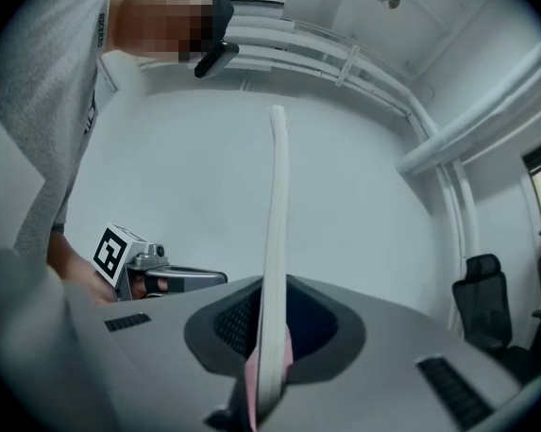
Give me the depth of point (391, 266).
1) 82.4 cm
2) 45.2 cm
1
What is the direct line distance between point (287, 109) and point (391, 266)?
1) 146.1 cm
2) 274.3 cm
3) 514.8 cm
1
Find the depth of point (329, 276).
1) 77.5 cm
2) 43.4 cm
1
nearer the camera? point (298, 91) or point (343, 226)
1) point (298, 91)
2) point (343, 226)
2
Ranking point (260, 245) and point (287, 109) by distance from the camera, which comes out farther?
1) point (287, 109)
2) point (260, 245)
1
